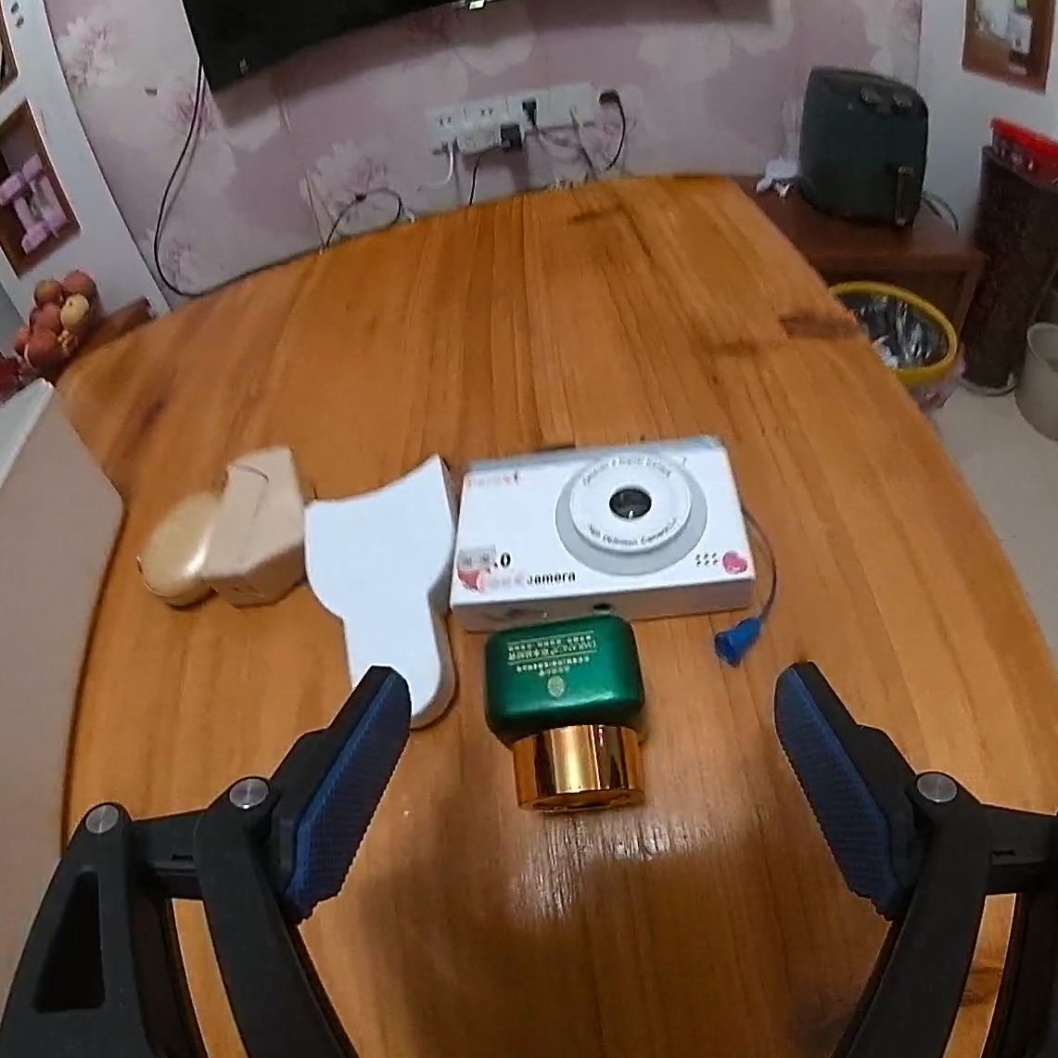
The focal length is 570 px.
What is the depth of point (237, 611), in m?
0.195
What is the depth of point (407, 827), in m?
0.144
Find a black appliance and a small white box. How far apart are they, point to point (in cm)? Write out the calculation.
Black appliance: at (861, 155), depth: about 80.7 cm
Small white box: at (630, 531), depth: about 16.7 cm
Gap in the image plane: about 82.2 cm
Depth gap = 80.7 - 16.7 = 64.0 cm
Distance = sqrt(gap in the image plane^2 + depth gap^2) = sqrt(82.2^2 + 64.0^2) = 104.2 cm
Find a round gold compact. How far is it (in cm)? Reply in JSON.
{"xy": [171, 561], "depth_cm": 19.2}
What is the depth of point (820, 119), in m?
0.819
